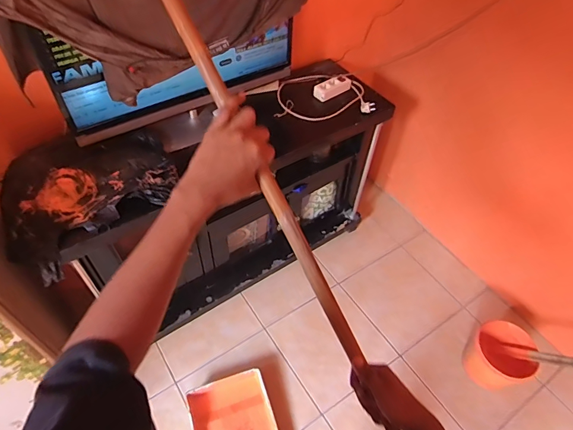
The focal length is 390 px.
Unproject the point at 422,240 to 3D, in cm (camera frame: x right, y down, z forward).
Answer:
(67.8, 12.9, 195.7)

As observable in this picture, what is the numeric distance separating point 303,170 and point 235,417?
956 millimetres

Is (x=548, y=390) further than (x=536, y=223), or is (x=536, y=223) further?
(x=536, y=223)

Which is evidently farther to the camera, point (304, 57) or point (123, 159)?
point (304, 57)

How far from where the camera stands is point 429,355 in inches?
64.38

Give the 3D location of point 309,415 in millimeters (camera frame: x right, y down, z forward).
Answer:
(86, 767, 1504)

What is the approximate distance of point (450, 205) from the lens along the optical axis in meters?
2.006

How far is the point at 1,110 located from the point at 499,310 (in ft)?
6.798

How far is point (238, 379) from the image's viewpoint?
1.476m

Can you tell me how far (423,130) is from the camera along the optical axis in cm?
185.5

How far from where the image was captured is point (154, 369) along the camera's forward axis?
149.1cm

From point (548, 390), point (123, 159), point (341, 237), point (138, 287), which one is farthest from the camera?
point (341, 237)

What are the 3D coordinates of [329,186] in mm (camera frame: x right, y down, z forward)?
(195, -127, 1764)

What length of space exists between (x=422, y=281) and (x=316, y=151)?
31.52 inches

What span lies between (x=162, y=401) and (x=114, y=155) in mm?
914

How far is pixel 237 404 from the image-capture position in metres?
1.451

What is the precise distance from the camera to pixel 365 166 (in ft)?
5.466

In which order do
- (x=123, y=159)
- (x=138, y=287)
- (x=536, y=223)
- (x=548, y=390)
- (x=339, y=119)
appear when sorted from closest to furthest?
(x=138, y=287) → (x=123, y=159) → (x=339, y=119) → (x=548, y=390) → (x=536, y=223)

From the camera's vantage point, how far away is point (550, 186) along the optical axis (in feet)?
5.303

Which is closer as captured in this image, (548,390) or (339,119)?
(339,119)

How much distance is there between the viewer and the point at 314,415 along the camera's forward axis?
59.28 inches

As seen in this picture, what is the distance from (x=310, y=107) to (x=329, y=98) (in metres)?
0.073

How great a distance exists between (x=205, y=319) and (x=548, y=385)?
141.9 centimetres
